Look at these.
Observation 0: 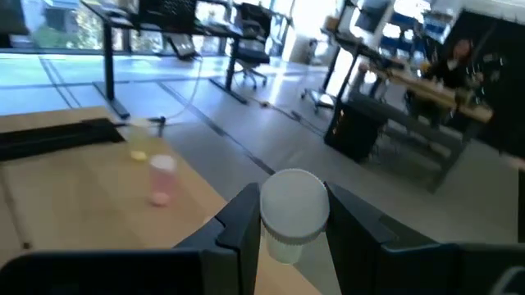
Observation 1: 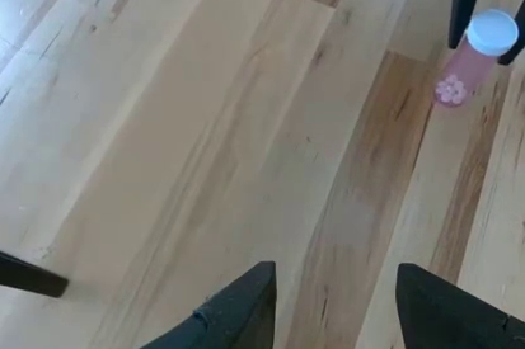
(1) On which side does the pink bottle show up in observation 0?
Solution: left
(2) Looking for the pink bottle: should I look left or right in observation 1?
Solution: right
